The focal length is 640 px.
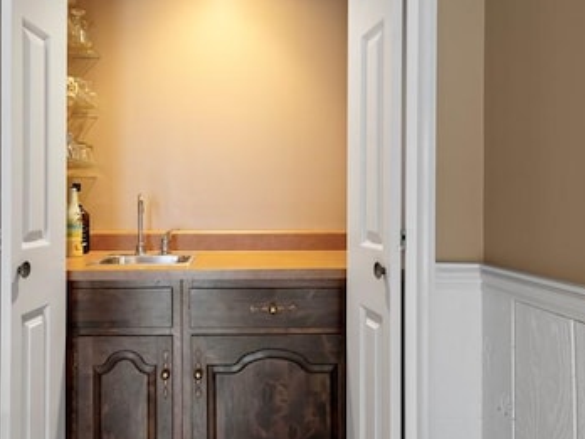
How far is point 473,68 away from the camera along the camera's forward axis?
6.63 feet

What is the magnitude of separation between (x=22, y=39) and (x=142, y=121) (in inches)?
47.5

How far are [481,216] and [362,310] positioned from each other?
465 mm

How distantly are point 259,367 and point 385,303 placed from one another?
0.66 meters

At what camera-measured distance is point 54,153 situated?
196 centimetres

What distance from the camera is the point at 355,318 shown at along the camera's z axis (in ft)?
6.79

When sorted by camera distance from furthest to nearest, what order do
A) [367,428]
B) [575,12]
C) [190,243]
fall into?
[190,243]
[367,428]
[575,12]

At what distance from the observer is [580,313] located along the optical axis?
147 centimetres

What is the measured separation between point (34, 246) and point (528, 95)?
142 centimetres

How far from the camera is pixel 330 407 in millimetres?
2259

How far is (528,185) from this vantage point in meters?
1.74

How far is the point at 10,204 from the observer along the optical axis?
5.26 ft

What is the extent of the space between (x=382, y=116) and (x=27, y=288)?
1097 mm

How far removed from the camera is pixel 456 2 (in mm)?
2013

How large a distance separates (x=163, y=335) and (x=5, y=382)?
65 centimetres

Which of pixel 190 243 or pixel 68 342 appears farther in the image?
pixel 190 243

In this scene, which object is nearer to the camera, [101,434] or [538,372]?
[538,372]

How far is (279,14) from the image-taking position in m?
2.99

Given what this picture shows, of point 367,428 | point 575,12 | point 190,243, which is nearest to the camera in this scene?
point 575,12

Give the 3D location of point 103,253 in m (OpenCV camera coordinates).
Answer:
(-0.85, 0.15, 2.83)

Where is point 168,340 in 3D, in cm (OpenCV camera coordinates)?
(-43, 42, 220)

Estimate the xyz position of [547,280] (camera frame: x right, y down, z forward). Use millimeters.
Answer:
(608, 145, 1614)

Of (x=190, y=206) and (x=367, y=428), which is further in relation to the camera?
(x=190, y=206)
